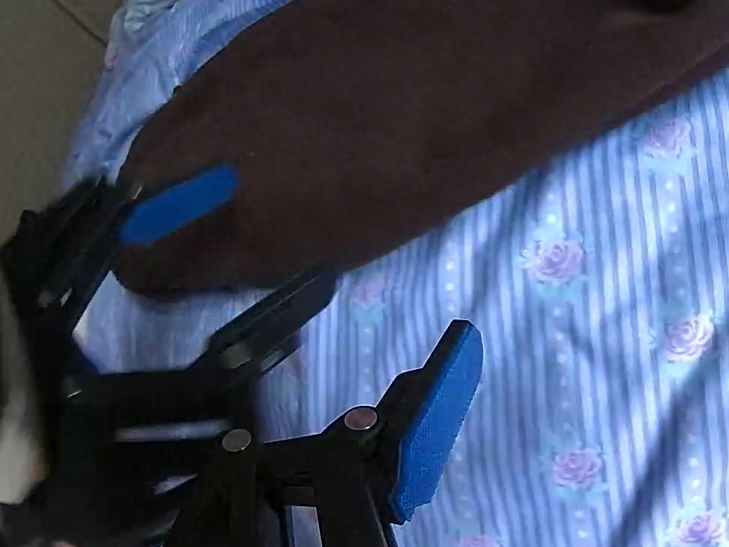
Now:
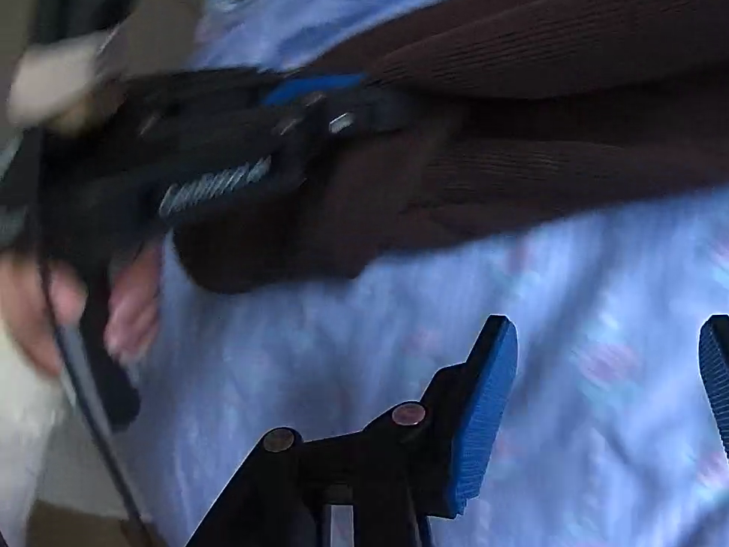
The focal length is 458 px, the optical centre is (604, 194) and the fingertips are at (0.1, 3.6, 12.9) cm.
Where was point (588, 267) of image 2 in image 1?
[527, 178]
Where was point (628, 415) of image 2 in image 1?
[585, 306]
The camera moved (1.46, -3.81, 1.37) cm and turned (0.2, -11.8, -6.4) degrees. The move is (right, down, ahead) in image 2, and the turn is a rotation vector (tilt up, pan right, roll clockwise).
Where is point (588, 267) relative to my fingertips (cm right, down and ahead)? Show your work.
Match in image 1: (527, 178)
Lens distortion: small
With the camera's turn undone = (527, 178) rotated by (-0.2, 11.8, 6.4) degrees = (624, 177)
Shift in y = 177 - 267 = -90 px
Pixels from centre = 177 - 194 = -17 px
Depth = (focal length × move down - pixels from centre × move ahead) / shift = (458 × (-3.81) - (-17) × 1.37) / (-90) = (-1744.98 - (-23.29)) / (-90) = -1721.69 / (-90) = 19.1 cm
Right of the camera = (x - centre x) × depth / focal length = (588 - 604) × 19.1 / 458 = -0.7 cm
Down from the camera = (y - centre y) × depth / focal length = (267 - 194) × 19.1 / 458 = 3.0 cm
From the fingertips = (right, down, depth) - fingertips = (-0.7, 3.0, 19.1) - (0.1, 3.6, 12.9) = (-0.8, -0.6, 6.2) cm
Between the fingers? no
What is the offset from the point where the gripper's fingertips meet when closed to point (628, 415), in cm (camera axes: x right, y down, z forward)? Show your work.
Match in image 1: (585, 306)
Lens distortion: too large to triangulate
Estimated depth ≈ 15.9 cm
Right of the camera ≈ 0.9 cm
Down from the camera ≈ 8.4 cm
From the fingertips = (right, down, depth) - fingertips = (0.9, 8.4, 15.9) - (0.1, 3.6, 12.9) = (0.8, 4.8, 3.0) cm
Between the fingers? no
